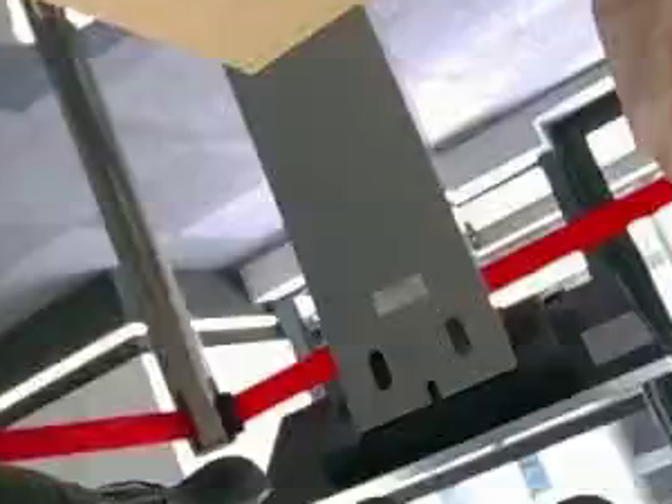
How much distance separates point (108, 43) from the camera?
2248 mm

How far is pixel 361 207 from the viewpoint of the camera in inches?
50.54

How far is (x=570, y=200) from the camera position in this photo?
12.010 ft

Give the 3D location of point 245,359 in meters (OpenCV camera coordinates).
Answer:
(-0.353, 0.424, 3.814)

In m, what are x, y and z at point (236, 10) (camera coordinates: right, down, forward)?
(-0.061, -0.150, 0.610)

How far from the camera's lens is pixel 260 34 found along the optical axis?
657 millimetres

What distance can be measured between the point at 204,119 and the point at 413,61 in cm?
68.8

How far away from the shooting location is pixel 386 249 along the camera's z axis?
4.115ft

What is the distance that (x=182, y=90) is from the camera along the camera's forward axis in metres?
2.60

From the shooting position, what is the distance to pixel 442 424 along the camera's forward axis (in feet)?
3.78

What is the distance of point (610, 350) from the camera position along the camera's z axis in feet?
3.74

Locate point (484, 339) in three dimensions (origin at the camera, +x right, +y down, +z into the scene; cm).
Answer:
(18.1, 10.6, 116.9)

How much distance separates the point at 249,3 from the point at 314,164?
0.72m

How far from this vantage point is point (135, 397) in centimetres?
360.0
